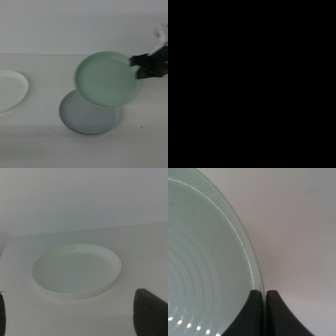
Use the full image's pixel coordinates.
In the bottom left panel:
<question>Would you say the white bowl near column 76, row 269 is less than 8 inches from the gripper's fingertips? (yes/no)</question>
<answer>no</answer>
